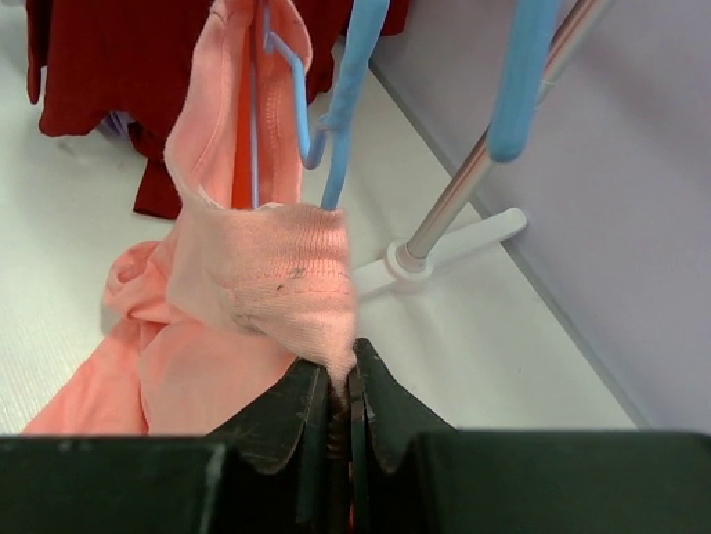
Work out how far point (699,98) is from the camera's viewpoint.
0.492 m

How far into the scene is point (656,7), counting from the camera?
0.494 m

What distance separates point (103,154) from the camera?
0.561 m

